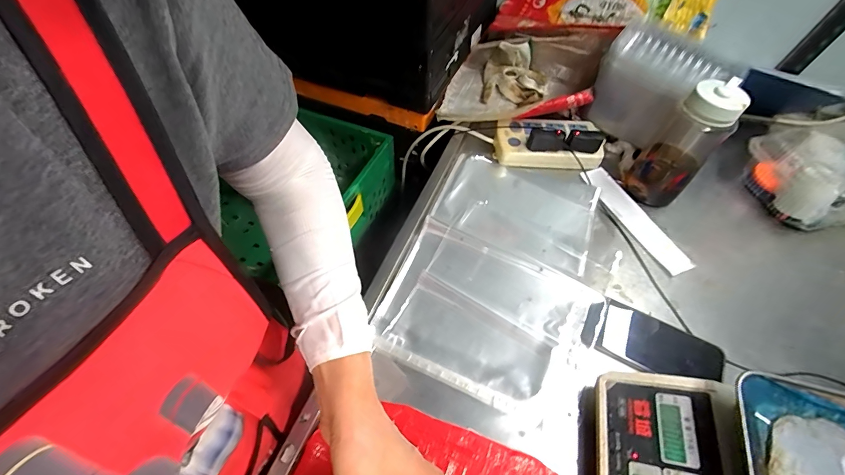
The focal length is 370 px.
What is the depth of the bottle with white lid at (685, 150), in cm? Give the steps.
Opposite edges: (739, 79), (634, 198)
Real span across the line of sight ≈ 23.7 cm
Span in the image = √((739 - 634)² + (198 - 79)²) = 159 px
Distance from the camera = focal length × real span / span in the image = 370 × 23.7 / 159 = 55.2 cm
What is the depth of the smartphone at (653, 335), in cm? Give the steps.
Opposite edges: (586, 316), (722, 377)
Real span across the line of sight ≈ 18.7 cm
Span in the image = √((722 - 586)² + (377 - 316)²) = 149 px
Distance from the camera = focal length × real span / span in the image = 370 × 18.7 / 149 = 46.4 cm
